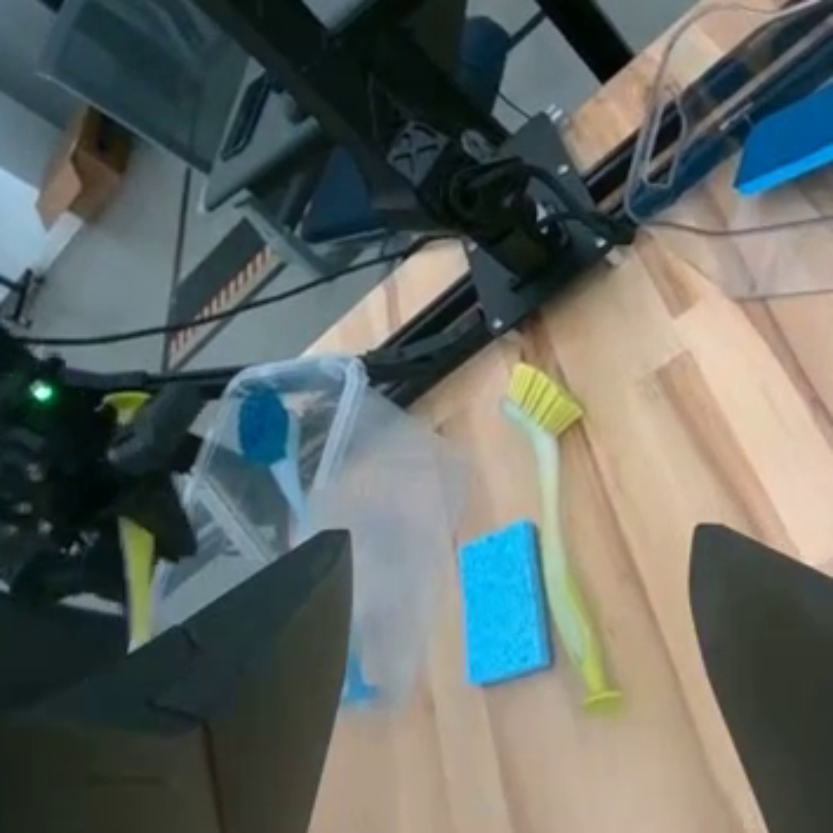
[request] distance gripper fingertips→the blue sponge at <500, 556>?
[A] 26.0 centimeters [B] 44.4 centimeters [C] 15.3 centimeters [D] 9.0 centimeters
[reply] [B] 44.4 centimeters
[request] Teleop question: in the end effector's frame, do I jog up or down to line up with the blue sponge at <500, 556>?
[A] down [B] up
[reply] [A] down
